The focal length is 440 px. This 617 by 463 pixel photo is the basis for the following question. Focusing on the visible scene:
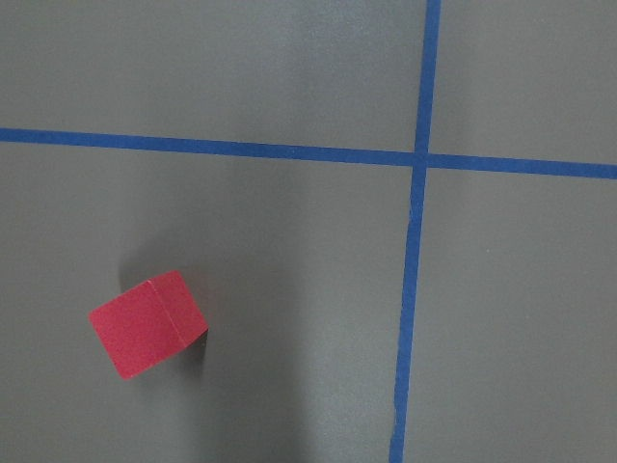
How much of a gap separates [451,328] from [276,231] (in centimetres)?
14.4

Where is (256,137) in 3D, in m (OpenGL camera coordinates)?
(-0.037, 0.066, -0.315)

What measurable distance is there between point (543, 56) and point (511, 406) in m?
0.25

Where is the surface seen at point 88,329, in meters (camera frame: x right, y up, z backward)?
(-0.164, -0.074, -0.331)

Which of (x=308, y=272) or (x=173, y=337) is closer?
(x=173, y=337)

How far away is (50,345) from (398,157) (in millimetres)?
292

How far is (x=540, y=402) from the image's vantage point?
1.047 feet

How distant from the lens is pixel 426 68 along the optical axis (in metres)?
0.31

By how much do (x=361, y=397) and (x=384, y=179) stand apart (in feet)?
0.52

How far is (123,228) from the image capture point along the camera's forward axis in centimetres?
32.4

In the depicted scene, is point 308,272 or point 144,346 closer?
point 144,346

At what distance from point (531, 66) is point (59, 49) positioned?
332 millimetres

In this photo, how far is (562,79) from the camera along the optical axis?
30.3 centimetres

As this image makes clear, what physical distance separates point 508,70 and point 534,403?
0.774 feet

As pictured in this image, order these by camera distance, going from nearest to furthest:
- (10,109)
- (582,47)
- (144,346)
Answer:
(144,346)
(582,47)
(10,109)

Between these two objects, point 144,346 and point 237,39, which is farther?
point 237,39

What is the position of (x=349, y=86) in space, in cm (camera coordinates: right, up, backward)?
(2.8, 10.0, -31.0)

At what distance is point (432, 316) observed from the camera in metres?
0.32

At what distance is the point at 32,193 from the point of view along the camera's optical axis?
0.33 metres

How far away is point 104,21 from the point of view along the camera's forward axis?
0.31 metres

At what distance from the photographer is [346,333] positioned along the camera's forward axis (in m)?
0.32

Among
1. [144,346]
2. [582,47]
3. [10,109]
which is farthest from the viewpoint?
[10,109]

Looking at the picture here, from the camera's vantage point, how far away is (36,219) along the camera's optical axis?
1.072 ft
